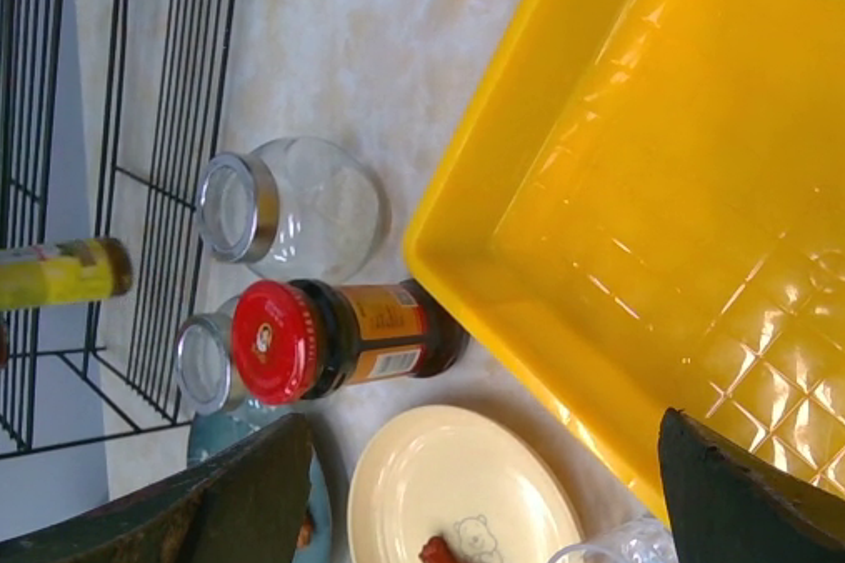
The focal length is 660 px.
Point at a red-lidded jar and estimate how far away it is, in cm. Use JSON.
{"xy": [309, 338], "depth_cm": 32.5}
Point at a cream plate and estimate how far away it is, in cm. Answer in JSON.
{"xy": [442, 472], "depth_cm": 44.4}
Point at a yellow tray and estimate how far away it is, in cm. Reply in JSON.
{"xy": [730, 194], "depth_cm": 32.4}
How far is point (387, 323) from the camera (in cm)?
37.1
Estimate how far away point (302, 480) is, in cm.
14.0
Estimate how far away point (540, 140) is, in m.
0.376
